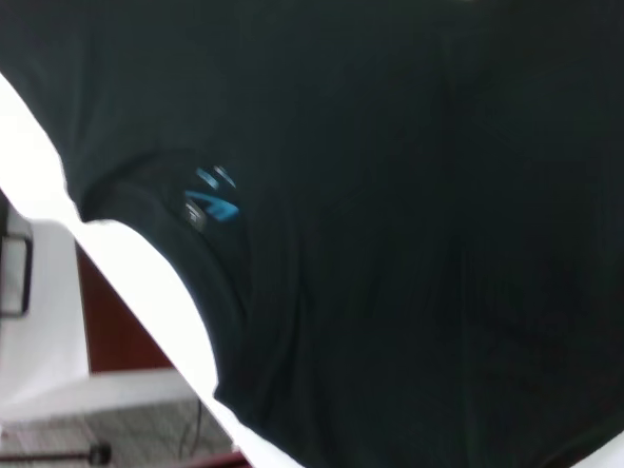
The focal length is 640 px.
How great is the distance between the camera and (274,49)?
0.331 meters

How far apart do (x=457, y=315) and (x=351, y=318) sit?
4.8cm

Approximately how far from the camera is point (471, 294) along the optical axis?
0.259 m

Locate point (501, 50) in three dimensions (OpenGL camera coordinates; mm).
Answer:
(78, 76, -264)

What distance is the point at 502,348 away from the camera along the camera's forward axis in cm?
25.1

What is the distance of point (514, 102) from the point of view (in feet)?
0.848

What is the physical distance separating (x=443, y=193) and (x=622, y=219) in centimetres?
7.0

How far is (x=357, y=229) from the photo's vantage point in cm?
28.6

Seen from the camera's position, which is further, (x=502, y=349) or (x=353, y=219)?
(x=353, y=219)

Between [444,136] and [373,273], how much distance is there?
6.7cm

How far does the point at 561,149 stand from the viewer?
24.7 centimetres

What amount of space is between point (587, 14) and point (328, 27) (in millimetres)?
120

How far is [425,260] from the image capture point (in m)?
0.270

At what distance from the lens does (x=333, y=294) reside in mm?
289

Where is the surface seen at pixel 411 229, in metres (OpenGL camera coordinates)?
(0.043, 0.002, -0.275)

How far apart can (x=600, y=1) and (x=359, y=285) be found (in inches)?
5.81

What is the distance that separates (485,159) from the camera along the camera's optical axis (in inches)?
10.32

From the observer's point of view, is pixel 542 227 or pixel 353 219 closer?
pixel 542 227

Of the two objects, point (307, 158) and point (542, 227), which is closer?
point (542, 227)

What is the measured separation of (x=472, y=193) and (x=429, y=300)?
4.8 cm

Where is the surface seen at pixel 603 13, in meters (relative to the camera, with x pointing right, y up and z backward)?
(0.111, 0.084, -0.243)
